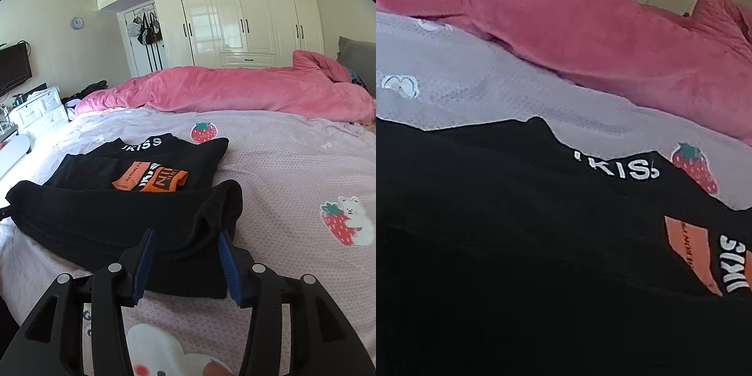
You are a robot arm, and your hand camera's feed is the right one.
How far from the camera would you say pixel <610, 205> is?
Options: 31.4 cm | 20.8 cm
31.4 cm
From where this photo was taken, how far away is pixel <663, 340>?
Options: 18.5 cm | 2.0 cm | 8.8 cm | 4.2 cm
18.5 cm
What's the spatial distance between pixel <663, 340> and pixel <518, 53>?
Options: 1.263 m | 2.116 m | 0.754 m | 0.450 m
0.450 m
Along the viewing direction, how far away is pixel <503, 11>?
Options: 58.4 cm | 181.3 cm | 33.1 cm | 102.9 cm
58.4 cm
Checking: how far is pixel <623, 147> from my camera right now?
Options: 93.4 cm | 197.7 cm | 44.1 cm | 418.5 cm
44.1 cm
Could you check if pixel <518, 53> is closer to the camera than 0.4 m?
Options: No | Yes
No
